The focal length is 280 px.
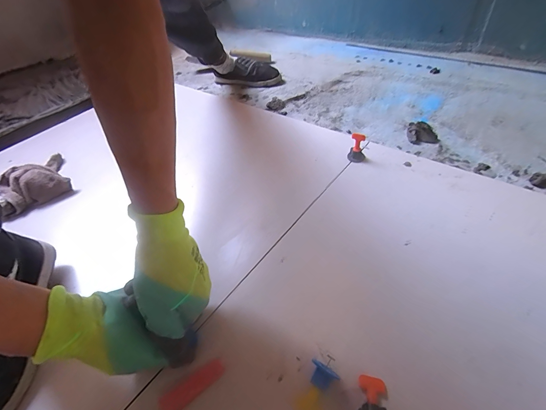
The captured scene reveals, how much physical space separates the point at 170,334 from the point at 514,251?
1.505 ft

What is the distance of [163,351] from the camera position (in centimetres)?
28.4

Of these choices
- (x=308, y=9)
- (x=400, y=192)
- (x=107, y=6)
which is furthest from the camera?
(x=308, y=9)

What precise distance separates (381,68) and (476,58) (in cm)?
25.8

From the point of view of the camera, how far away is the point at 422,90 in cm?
81.1

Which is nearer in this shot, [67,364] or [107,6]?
[107,6]

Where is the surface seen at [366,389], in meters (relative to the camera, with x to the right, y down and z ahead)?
(0.098, 0.193, 0.293)

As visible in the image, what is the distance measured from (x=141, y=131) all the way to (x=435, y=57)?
96.8 cm

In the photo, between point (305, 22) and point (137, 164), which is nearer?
point (137, 164)

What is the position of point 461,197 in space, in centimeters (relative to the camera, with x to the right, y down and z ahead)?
(31.2, -1.3, 46.5)

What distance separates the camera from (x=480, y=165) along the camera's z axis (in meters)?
0.566

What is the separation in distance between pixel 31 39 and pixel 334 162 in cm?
140.8

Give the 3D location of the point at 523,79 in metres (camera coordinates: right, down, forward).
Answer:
(0.658, -0.330, 0.739)

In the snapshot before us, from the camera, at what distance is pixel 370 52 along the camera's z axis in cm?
97.6

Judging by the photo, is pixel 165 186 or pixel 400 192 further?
pixel 400 192

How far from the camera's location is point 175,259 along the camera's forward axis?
0.271m

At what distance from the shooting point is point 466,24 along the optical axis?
2.622 ft

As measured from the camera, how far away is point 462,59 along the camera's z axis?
0.836 meters

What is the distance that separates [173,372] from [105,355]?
0.086 m

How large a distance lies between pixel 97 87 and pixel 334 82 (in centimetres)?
77.5

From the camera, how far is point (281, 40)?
1153 millimetres

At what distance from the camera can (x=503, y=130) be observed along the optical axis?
609 millimetres

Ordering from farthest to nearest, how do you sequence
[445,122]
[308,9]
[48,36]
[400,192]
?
[48,36]
[308,9]
[445,122]
[400,192]
